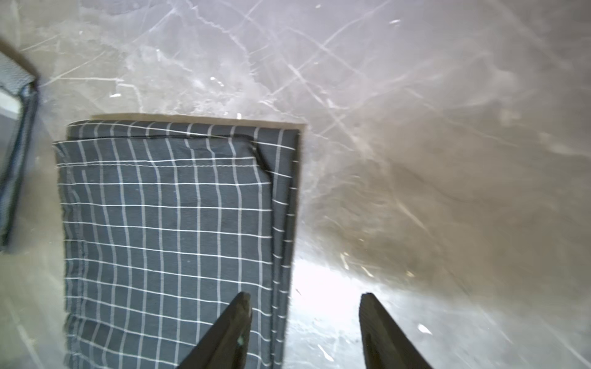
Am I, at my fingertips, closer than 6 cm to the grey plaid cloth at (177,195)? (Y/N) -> N
